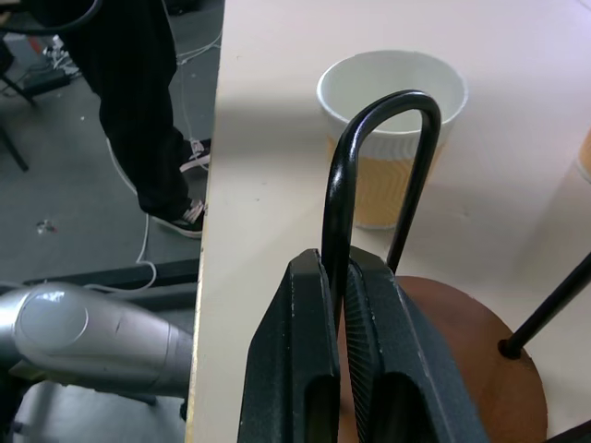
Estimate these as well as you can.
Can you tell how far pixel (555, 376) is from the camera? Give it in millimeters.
Maybe 174 millimeters.

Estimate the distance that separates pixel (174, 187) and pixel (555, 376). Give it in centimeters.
I get 112.6 centimeters.

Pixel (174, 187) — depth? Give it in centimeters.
Close to 116.4 centimeters.

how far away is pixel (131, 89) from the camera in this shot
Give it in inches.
It's about 36.0 inches away.

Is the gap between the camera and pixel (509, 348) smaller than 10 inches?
yes

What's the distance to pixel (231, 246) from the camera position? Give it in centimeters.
It's about 23.9 centimeters away.

